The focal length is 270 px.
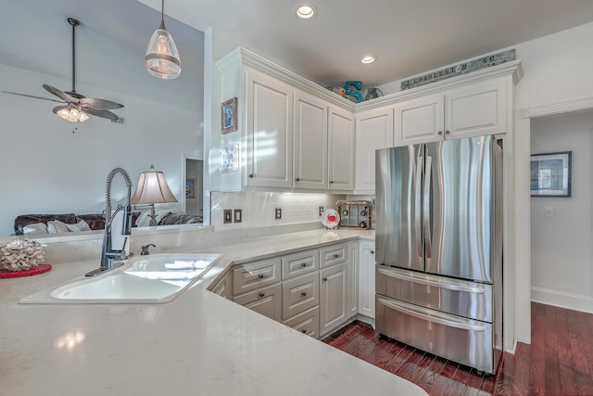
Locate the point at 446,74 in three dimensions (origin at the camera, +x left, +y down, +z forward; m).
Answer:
(-1.48, -1.22, 2.65)

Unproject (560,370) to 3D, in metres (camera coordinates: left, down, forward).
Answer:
(-1.85, 1.21, 1.89)

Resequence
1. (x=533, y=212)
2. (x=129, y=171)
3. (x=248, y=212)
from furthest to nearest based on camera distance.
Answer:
1. (x=129, y=171)
2. (x=533, y=212)
3. (x=248, y=212)

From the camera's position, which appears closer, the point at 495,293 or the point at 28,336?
the point at 28,336

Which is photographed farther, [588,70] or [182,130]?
[182,130]

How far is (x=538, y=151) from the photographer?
323cm

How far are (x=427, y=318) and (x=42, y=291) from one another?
2.27 m

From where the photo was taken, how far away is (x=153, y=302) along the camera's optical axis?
2.93ft

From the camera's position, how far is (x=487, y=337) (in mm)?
1824

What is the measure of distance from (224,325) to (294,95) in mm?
2025

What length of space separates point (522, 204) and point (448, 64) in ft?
5.01

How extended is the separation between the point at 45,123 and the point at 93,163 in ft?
2.48

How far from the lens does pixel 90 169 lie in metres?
4.20

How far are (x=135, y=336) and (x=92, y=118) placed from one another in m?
4.79

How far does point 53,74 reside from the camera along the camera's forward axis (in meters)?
3.87

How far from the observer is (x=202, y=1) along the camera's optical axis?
6.16 ft

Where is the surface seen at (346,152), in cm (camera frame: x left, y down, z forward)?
(-54, -49, 292)

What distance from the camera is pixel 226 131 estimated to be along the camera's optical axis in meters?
2.13

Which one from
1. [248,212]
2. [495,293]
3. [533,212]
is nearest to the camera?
[495,293]

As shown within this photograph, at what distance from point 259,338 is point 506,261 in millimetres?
2346

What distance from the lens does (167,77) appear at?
1496 millimetres

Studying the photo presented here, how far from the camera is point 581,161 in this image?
2.96 metres
